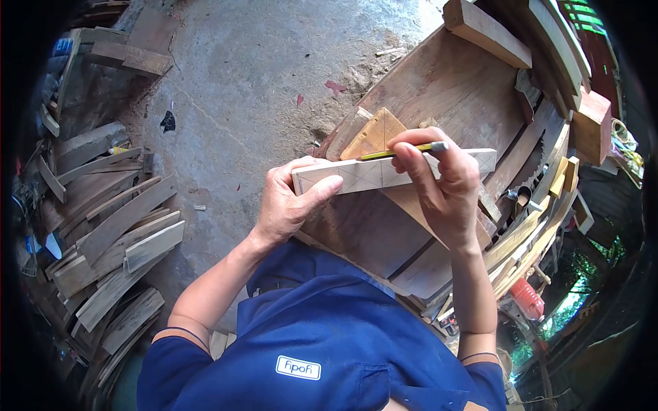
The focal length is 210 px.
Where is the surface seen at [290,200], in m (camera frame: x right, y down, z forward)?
(-0.049, -0.008, 0.228)

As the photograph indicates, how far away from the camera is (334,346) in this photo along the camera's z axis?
0.505ft

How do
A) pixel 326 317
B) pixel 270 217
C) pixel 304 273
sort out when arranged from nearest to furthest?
pixel 326 317 → pixel 270 217 → pixel 304 273

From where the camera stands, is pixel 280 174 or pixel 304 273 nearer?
pixel 280 174

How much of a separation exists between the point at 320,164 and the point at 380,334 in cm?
19.5

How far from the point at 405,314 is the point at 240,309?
0.248 m

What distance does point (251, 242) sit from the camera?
239 mm

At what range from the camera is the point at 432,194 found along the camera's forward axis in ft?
0.540

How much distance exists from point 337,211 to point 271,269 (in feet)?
0.477

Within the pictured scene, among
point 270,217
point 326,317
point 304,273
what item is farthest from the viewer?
point 304,273

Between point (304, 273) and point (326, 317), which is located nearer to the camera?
point (326, 317)

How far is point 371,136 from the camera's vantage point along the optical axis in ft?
0.766

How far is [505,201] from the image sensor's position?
15.31 inches

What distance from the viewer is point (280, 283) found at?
1.019 feet

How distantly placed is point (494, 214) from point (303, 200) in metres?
0.420

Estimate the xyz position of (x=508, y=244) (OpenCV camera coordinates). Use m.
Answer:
(0.616, 0.134, 0.556)

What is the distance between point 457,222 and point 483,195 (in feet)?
0.852

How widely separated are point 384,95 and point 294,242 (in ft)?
0.910

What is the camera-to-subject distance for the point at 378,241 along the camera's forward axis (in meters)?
0.376

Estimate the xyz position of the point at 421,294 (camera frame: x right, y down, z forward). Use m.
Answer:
(0.223, 0.223, 0.480)

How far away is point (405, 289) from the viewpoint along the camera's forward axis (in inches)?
18.16

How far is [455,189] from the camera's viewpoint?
0.152m
